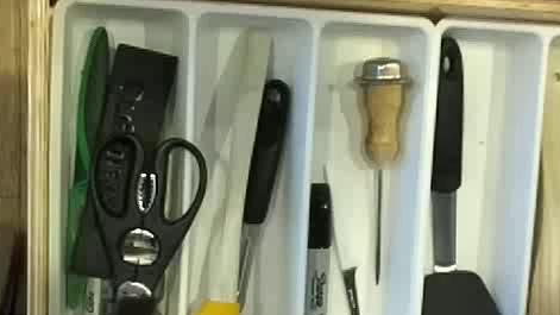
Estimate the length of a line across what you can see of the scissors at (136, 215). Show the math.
Real size ≈ 6.7 cm
Edges: (99, 213), (191, 220)
Size in the image = √((191 - 99)² + (220 - 213)²) = 92 px
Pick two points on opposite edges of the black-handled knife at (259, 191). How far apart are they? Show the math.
Real size ≈ 17.3 cm
Edges: (240, 304), (279, 81)
Size in the image = √((279 - 240)² + (304 - 81)²) = 226 px
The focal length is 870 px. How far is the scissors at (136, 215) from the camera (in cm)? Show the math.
Distance from the camera = focal length · real size / size in the image = 870 · 6.7 / 92 = 63.4 cm
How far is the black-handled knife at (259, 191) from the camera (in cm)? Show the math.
Distance from the camera = focal length · real size / size in the image = 870 · 17.3 / 226 = 66.6 cm
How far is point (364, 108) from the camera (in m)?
0.687
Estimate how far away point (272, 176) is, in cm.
66.4
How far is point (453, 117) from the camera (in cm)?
69.4
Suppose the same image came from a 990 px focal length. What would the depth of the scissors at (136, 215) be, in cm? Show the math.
Distance from the camera = focal length · real size / size in the image = 990 · 6.7 / 92 = 72.1 cm
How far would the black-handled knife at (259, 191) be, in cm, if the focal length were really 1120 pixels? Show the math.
Distance from the camera = focal length · real size / size in the image = 1120 · 17.3 / 226 = 85.7 cm
